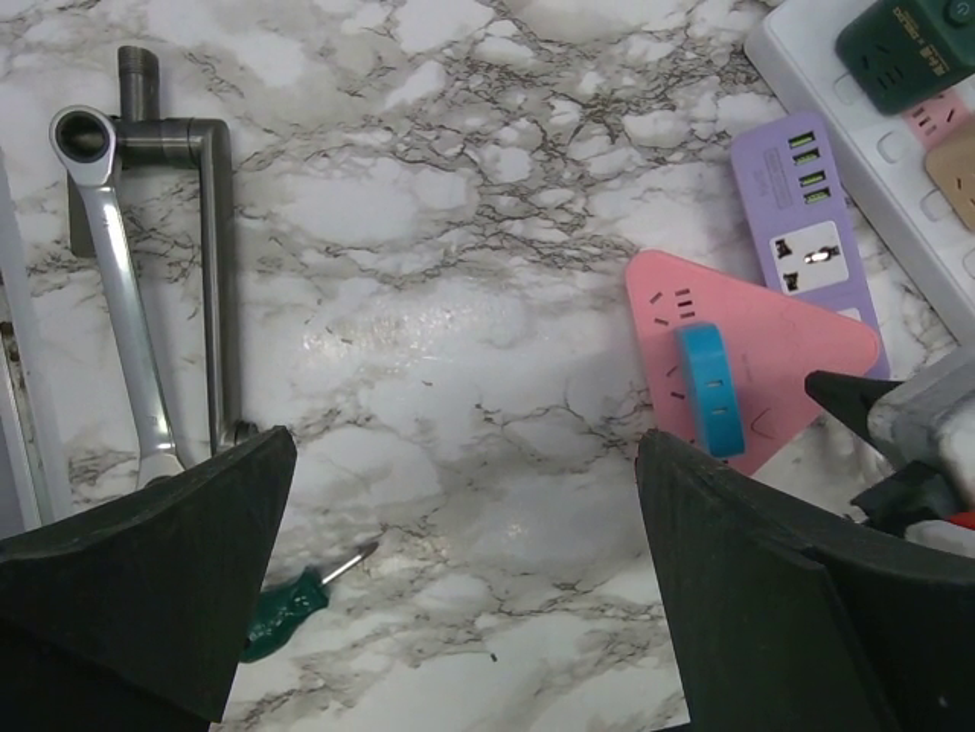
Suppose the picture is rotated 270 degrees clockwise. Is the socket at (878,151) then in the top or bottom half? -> Top.
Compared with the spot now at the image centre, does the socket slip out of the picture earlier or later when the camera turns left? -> Earlier.
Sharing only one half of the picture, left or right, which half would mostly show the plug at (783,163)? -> Right.
